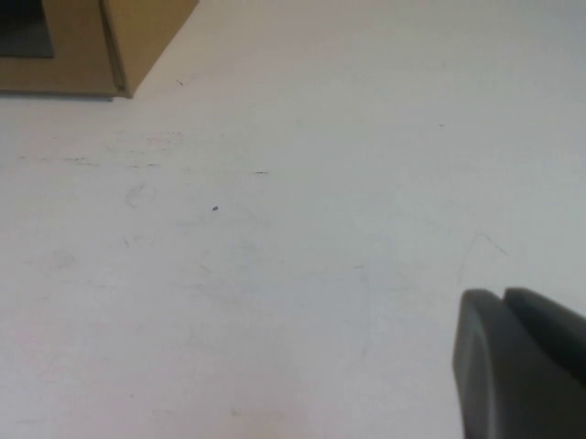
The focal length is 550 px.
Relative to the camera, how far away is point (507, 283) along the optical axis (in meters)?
0.302

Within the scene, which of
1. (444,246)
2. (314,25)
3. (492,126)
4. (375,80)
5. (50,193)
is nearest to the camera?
(444,246)

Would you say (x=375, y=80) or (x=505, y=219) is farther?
(x=375, y=80)

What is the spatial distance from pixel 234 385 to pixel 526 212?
212 mm

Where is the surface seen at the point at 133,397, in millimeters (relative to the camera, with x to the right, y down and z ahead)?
(-69, 76, 255)

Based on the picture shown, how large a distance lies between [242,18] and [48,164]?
30.5 centimetres

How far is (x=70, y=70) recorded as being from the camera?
1.514 ft

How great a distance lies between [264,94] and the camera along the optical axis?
1.564 ft

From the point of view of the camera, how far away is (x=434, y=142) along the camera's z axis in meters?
0.411

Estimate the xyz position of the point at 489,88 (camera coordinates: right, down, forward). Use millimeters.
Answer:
(174, -122, 473)

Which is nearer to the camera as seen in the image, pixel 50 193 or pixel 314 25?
pixel 50 193

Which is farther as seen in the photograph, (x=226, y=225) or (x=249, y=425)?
(x=226, y=225)

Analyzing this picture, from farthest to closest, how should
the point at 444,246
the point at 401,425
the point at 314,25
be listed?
the point at 314,25, the point at 444,246, the point at 401,425

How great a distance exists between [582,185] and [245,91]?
273mm

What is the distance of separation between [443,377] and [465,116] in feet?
0.818

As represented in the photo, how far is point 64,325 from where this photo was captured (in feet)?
0.949

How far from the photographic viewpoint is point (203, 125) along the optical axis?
1.444 ft

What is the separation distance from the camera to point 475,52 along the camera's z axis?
528 millimetres

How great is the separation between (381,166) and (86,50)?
0.255 meters

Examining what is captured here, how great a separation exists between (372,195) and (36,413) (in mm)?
231

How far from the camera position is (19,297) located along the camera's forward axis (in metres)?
0.305

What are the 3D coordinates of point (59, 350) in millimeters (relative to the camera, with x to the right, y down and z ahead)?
(-112, 59, 277)

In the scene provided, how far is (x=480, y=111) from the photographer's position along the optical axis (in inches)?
17.45
